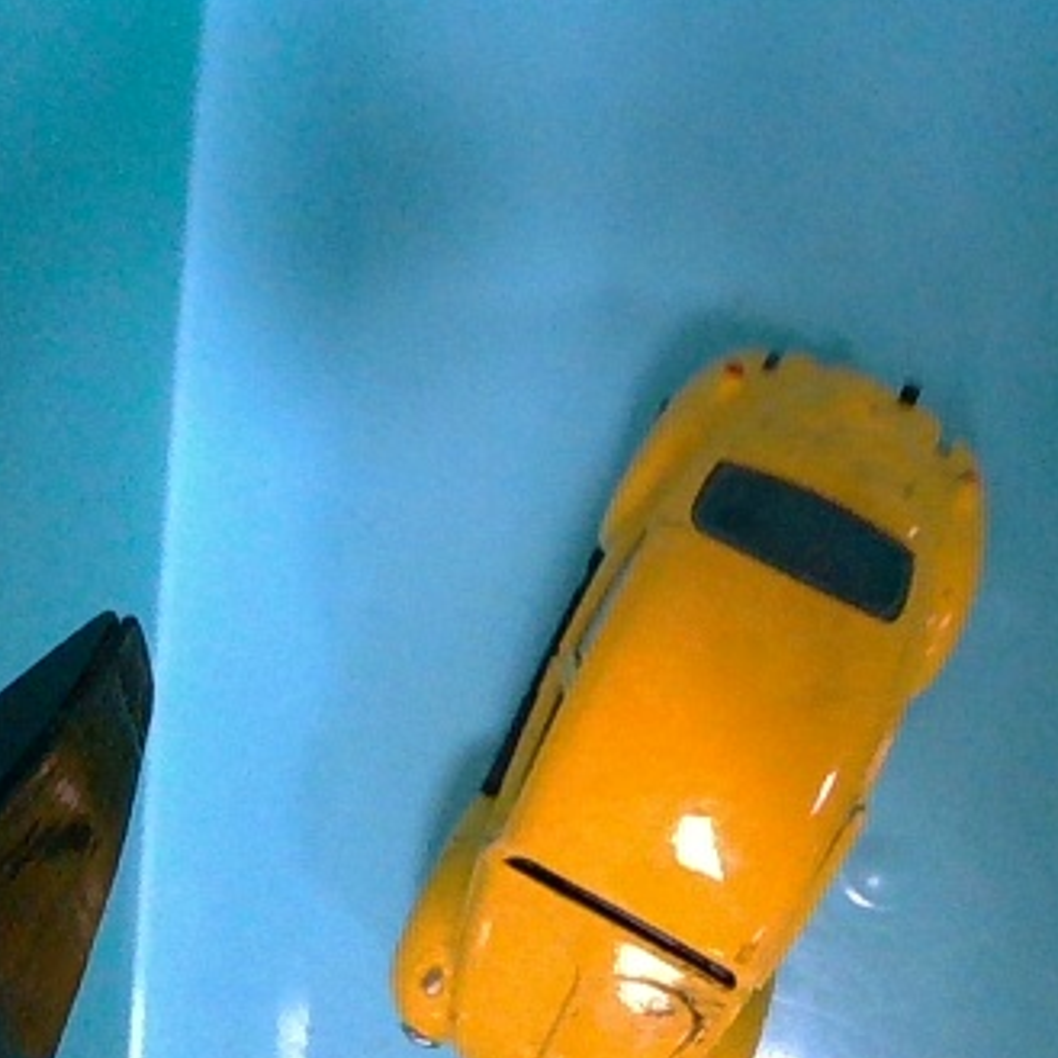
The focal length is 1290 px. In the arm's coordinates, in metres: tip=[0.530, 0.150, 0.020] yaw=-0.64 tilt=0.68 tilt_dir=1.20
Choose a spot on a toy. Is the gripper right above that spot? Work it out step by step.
Toy: at (647, 847)
Going straight down, the gripper lands at: (681, 592)
Error right in the image ≈ -0.003 m
Error up in the image ≈ -0.027 m
Image right, in the arm's axes = (cos(yaw), sin(yaw)) = (cos(-0.64), sin(-0.64)) = (0.802, -0.597)
Image up, in the arm's axes = (-sin(yaw), cos(yaw)) = (0.597, 0.802)
Move = error right * image right + error up * image up = -0.003 * (0.802, -0.597) + (-0.027) * (0.597, 0.802) = (-0.019, -0.020) m
New position = tip + move = (0.530, 0.150) + (-0.019, -0.020) = (0.511, 0.130) m
Length of the move = sqrt((-0.019)^2 + (-0.020)^2) = 0.028 m
Lined up (within 0.02 m)? 0.028 >= 0.02, so no
